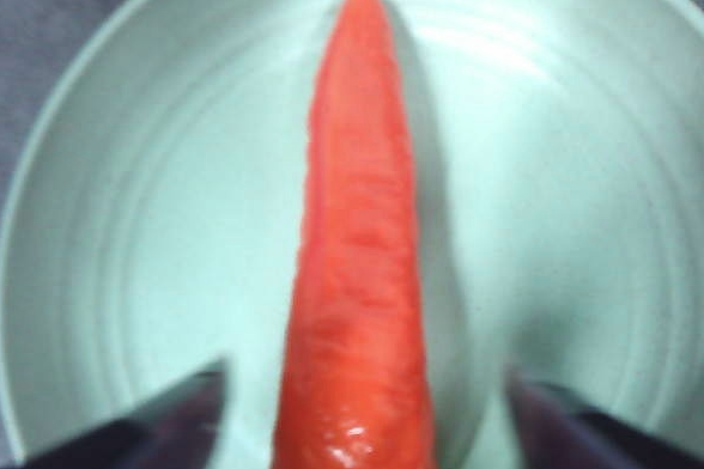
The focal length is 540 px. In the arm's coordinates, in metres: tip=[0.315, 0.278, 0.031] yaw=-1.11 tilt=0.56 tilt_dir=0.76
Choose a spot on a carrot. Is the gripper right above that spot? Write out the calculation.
Carrot: pixel (359, 315)
Spot straight below the gripper: (368, 369)
Offset right in the image ≈ 0.000 m
Offset up in the image ≈ 0.012 m
Image right, in the arm's axes = (cos(yaw), sin(yaw)) = (cos(-1.11), sin(-1.11)) = (0.445, -0.896)
Image up, in the arm's axes = (-sin(yaw), cos(yaw)) = (0.896, 0.445)
Move = offset right * image right + offset up * image up = 0.000 * (0.445, -0.896) + 0.012 * (0.896, 0.445) = (0.011, 0.005) m
Target = tip + move = (0.315, 0.278) + (0.011, 0.005) = (0.326, 0.283) m
Length of the move = sqrt(0.011^2 + 0.005^2) = 0.012 m
Lined up (within 0.02 m)? 0.012 < 0.02, so yes
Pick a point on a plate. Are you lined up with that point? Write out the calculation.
Plate: pixel (576, 159)
Spot straight below the gripper: (368, 369)
Offset right in the image ≈ 0.053 m
Offset up in the image ≈ 0.055 m
Image right, in the arm's axes = (cos(yaw), sin(yaw)) = (cos(-1.11), sin(-1.11)) = (0.445, -0.896)
Image up, in the arm's axes = (-sin(yaw), cos(yaw)) = (0.896, 0.445)
Move = offset right * image right + offset up * image up = 0.053 * (0.445, -0.896) + 0.055 * (0.896, 0.445) = (0.073, -0.023) m
Target = tip + move = (0.315, 0.278) + (0.073, -0.023) = (0.388, 0.255) m
Length of the move = sqrt(0.073^2 + (-0.023)^2) = 0.077 m
Lined up (within 0.02 m)? 0.077 >= 0.02, so no
